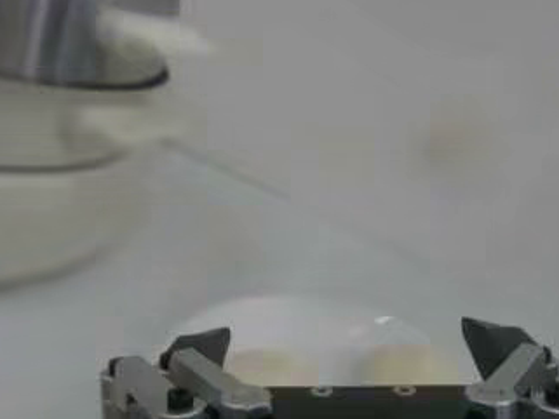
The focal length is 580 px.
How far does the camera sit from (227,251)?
537 millimetres

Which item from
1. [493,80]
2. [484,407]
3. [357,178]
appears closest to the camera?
[484,407]

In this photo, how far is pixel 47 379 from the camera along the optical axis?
1.056ft

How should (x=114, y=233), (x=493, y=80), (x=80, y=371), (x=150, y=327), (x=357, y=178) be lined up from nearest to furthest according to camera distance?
1. (x=80, y=371)
2. (x=150, y=327)
3. (x=114, y=233)
4. (x=493, y=80)
5. (x=357, y=178)

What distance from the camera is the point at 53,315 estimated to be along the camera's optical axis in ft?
1.197

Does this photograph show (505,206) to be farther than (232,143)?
No

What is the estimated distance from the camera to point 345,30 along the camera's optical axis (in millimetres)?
635

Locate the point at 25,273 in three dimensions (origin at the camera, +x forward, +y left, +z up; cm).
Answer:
(38.6, 16.5, -4.2)

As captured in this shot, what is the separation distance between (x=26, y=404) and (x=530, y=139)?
51.9 centimetres

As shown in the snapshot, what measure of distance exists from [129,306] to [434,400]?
0.287 meters

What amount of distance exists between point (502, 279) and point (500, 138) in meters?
0.160

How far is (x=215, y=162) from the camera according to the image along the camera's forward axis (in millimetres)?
677

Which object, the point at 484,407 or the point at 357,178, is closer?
the point at 484,407

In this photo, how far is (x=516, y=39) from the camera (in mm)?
575

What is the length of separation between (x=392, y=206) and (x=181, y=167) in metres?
0.241

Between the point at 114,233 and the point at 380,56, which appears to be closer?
the point at 114,233

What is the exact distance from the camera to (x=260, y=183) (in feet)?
2.296

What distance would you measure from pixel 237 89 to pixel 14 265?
1.239ft

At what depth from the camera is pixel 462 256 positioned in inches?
25.31

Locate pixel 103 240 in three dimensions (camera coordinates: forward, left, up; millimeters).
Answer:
(450, 133, -24)

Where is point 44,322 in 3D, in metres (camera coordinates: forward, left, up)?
(0.358, 0.141, -0.068)

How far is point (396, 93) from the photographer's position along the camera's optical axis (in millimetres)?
630

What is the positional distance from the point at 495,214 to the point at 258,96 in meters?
0.306
